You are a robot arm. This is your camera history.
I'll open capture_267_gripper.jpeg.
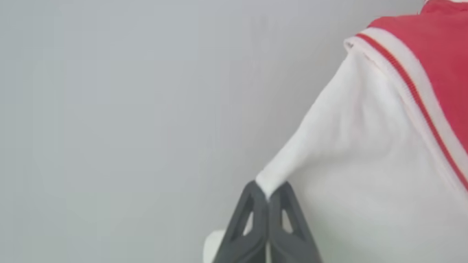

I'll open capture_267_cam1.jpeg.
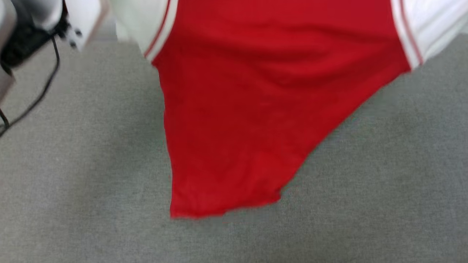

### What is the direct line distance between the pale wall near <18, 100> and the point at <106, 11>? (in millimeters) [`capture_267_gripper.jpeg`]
About 120mm.

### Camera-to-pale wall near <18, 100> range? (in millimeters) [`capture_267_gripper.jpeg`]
About 351mm.

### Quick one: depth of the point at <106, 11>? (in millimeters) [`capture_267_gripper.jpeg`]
About 338mm.

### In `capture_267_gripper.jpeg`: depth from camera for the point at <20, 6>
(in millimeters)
About 325mm.

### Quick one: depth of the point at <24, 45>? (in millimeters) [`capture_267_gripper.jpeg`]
About 337mm.

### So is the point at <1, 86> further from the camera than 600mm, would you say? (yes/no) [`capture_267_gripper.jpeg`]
No.

